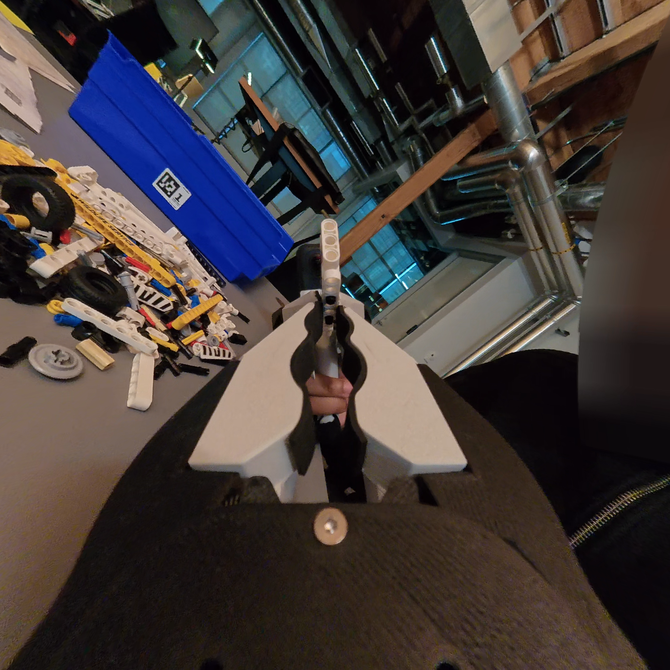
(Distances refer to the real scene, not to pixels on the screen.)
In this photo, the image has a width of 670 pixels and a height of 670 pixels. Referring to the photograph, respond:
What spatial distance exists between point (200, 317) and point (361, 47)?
5.052 meters

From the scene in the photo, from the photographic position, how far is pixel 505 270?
3.002 m

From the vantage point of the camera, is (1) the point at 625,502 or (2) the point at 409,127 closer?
(1) the point at 625,502

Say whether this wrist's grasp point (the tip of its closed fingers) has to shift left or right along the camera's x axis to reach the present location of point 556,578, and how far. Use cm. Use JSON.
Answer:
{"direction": "right", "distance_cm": 3.7}

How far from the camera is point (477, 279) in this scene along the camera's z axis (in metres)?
3.161

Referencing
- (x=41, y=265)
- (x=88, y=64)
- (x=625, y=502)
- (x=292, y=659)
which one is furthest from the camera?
(x=88, y=64)

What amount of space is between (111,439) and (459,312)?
10.916 ft

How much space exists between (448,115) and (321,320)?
333.0 cm

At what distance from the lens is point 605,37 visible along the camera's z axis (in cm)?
197.6

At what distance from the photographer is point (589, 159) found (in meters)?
2.350

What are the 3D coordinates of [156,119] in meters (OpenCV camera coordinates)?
(-0.213, -0.257, 0.336)

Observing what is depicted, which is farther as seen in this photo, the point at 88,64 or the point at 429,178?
the point at 429,178

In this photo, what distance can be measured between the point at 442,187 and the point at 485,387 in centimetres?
419.8

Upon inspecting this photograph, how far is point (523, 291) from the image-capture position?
3.090 m

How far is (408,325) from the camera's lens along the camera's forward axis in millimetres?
3683

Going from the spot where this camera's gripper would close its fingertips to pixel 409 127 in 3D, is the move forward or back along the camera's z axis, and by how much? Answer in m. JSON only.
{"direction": "forward", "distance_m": 3.680}

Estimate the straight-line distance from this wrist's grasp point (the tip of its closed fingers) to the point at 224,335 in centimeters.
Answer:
14.5

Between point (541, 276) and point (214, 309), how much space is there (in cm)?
345.0

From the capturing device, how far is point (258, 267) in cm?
39.4

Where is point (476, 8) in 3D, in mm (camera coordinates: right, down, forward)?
(937, -2168, 1867)

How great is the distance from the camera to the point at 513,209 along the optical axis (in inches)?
101.52

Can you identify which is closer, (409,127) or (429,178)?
(429,178)

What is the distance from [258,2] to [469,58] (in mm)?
4537

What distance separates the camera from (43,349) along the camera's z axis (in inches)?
4.79

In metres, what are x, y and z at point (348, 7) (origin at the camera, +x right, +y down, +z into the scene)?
(0.164, -4.006, 3.438)

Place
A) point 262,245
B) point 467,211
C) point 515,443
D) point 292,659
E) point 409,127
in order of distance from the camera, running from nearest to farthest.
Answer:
point 292,659 < point 515,443 < point 262,245 < point 467,211 < point 409,127

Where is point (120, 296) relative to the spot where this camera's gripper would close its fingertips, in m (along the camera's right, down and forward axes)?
(-0.130, -0.009, 0.018)
